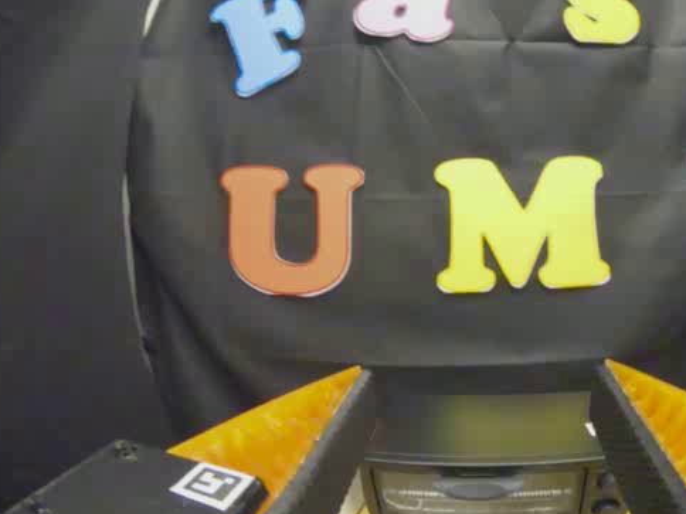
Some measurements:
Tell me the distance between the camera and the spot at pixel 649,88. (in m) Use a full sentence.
The camera sees the spot at pixel 649,88 at a depth of 0.80 metres.
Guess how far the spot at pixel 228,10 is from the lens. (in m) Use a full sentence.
The spot at pixel 228,10 appears at a camera distance of 1.06 metres.
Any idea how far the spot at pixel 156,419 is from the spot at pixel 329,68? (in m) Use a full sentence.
The distance of the spot at pixel 156,419 from the spot at pixel 329,68 is about 1.05 metres.
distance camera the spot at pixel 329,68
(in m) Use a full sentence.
From the look of it, the spot at pixel 329,68 is 0.98 metres from the camera.
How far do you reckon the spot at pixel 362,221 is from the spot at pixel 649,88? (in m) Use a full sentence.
From the spot at pixel 362,221 to the spot at pixel 649,88 it is 0.73 metres.
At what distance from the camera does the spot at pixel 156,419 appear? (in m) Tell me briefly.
The spot at pixel 156,419 sits 1.03 metres from the camera.
